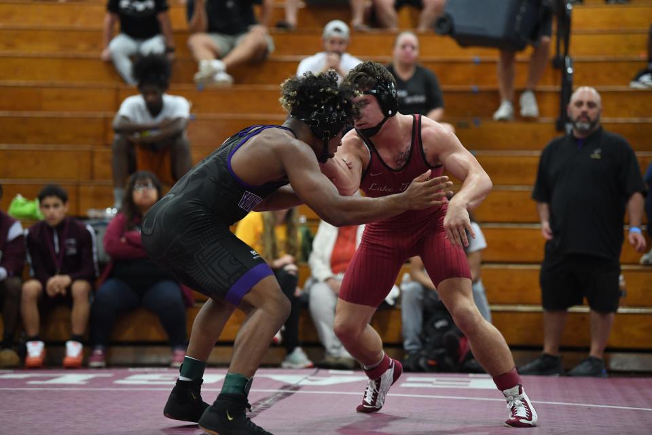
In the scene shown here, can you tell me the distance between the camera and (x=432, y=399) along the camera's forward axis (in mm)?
9750

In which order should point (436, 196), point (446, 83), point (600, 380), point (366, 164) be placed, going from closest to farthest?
point (436, 196), point (366, 164), point (600, 380), point (446, 83)

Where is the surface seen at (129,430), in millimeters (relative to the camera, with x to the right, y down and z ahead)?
(-814, 881, 7562)

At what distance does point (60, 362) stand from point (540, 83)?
6.29 m

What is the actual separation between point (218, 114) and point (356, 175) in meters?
8.65

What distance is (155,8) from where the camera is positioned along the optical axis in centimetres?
1783

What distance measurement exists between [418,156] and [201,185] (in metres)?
1.49

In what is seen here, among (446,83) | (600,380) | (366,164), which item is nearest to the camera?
(366,164)

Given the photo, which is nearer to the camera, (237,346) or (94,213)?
(237,346)

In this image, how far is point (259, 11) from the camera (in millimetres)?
20109

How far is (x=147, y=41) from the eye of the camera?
703 inches

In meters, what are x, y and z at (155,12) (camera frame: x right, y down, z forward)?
(-1.67, -2.01, 17.91)

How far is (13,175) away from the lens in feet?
53.3

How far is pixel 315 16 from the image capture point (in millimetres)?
20031

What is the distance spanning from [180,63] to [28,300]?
18.5ft

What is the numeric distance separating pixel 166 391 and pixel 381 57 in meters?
8.62

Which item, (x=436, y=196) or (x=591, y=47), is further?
(x=591, y=47)

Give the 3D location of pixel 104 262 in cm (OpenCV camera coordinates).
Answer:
(-169, 35, 1398)

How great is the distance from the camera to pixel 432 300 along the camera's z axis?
1310 cm

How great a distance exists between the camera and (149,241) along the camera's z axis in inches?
292

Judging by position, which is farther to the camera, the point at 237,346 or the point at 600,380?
the point at 600,380

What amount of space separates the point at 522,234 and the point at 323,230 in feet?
6.01

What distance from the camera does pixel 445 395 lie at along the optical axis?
10.1 meters
